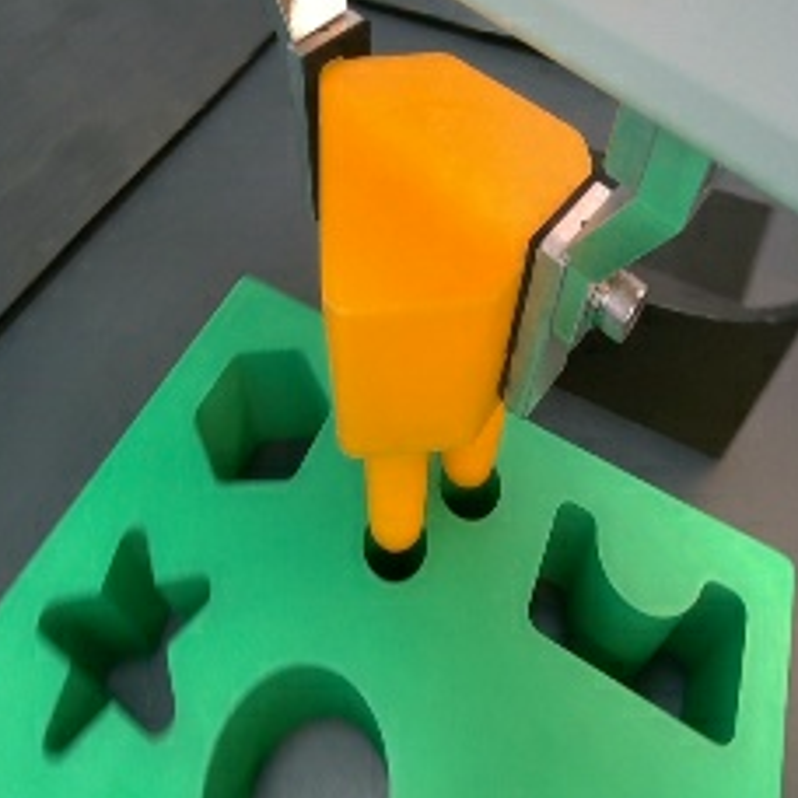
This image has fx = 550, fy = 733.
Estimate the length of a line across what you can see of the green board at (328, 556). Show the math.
Real span: about 25.2 cm
Opposite edges: (40, 556), (778, 556)
Span in the image = 778 - 40 = 738 px
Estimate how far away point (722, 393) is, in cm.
23.5
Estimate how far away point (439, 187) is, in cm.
11.7
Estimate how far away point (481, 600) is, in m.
0.178
